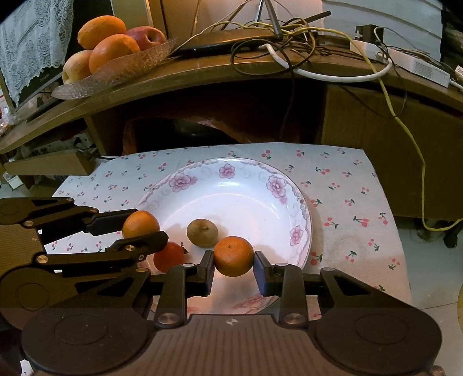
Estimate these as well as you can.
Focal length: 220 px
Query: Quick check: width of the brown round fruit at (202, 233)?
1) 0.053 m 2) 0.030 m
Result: 2
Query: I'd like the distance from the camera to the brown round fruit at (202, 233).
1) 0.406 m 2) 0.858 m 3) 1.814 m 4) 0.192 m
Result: 4
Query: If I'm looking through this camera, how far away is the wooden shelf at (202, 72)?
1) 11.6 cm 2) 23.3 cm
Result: 2
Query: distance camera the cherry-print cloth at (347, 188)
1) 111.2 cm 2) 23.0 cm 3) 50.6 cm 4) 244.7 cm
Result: 2
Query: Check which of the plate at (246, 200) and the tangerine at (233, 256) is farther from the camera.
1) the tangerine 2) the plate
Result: 2
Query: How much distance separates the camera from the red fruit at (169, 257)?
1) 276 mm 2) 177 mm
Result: 2
